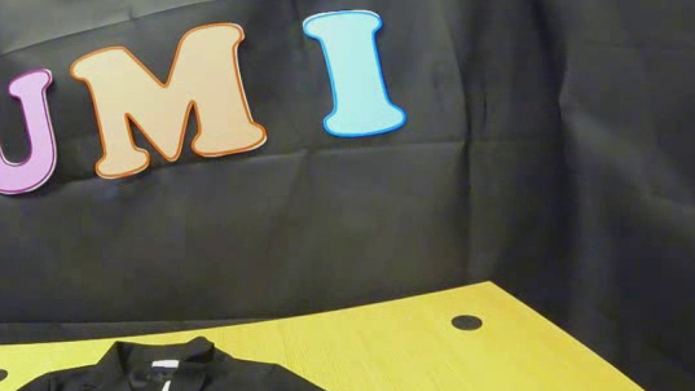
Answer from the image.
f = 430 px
What is the distance between the camera and the table at column 539, row 390 in meters? Reply in plain English.
Its depth is about 0.479 m.

Ranking the point at column 238, row 260 and the point at column 491, row 376 by distance from the camera, which comes out farther? Reply in plain English.
The point at column 238, row 260 is the farther one.

What distance is the point at column 109, row 18 from the camera at in meters? Reply in plain English.
The depth is 0.754 m.

What is the distance between the camera and the point at column 12, row 263 in meters? Reply in plain English.
Its depth is about 0.749 m.

Give me the depth of the point at column 45, row 165. [meters] Reply in plain English.
The point at column 45, row 165 sits about 0.757 m away.

Can you estimate how far the table at column 539, row 390 is from the point at column 506, row 218 in meters? Reply in plain English.
Somewhere around 0.503 m.

